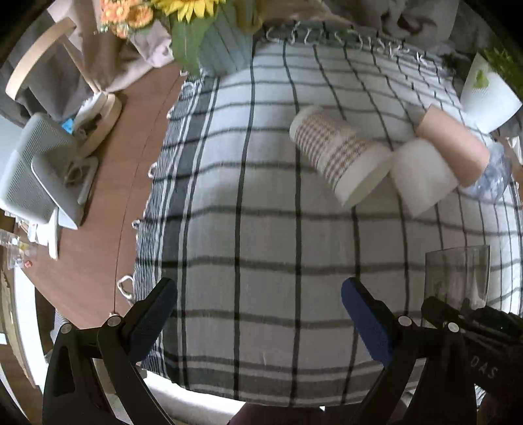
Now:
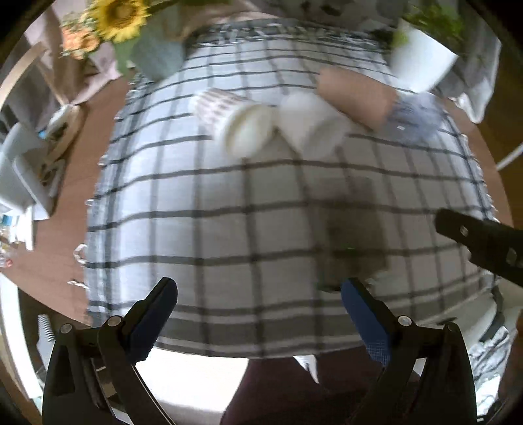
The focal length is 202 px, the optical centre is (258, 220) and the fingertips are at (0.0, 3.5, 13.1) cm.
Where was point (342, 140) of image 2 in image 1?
[445, 196]
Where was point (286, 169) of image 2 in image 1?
[394, 224]
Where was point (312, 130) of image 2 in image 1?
[437, 192]
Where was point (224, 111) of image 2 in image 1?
[353, 153]
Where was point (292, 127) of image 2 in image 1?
[416, 185]
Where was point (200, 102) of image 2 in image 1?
[313, 127]
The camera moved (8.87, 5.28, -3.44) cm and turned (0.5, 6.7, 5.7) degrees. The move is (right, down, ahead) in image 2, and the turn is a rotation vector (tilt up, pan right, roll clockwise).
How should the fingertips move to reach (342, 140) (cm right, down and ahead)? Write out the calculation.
In image 1: (445, 196)
Lens distortion: too large to triangulate
Depth: about 21.5 cm
Right of the camera: about 10.2 cm
Down from the camera: about -9.8 cm
From the fingertips = (right, down, depth) - fingertips = (10.2, -9.8, 21.5) - (0.0, 3.5, 13.1) = (10.2, -13.3, 8.4) cm
Between the fingers? no
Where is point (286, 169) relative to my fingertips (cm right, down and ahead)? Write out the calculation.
In image 1: (394, 224)
Lens distortion: too large to triangulate
Depth: about 22.8 cm
Right of the camera: about 3.3 cm
Down from the camera: about -6.0 cm
From the fingertips = (right, down, depth) - fingertips = (3.3, -6.0, 22.8) - (0.0, 3.5, 13.1) = (3.3, -9.5, 9.7) cm
Between the fingers? no
